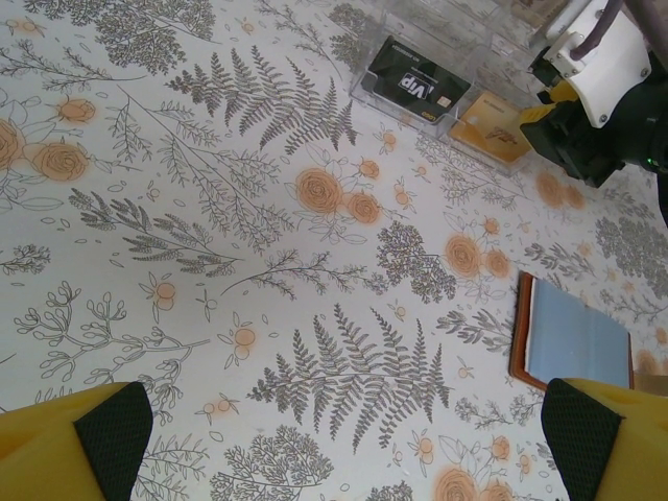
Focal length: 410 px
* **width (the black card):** 1.8 inches
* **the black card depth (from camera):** 14.5 inches
